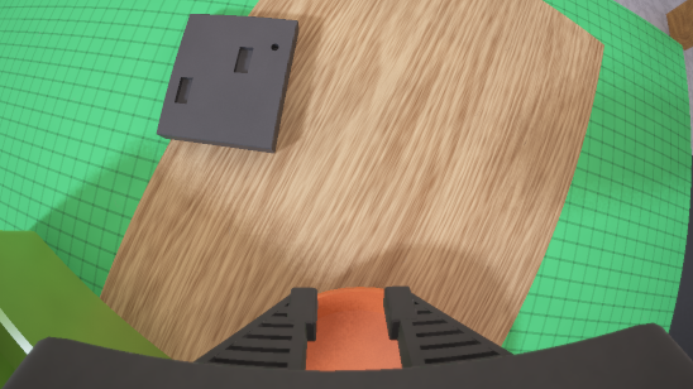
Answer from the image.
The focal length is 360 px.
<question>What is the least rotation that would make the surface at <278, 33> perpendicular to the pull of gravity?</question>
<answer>0 deg.</answer>
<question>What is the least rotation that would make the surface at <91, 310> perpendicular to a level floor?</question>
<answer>0 deg.</answer>
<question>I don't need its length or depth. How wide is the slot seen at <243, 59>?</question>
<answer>7 mm.</answer>
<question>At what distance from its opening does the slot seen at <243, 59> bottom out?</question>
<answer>3 mm.</answer>
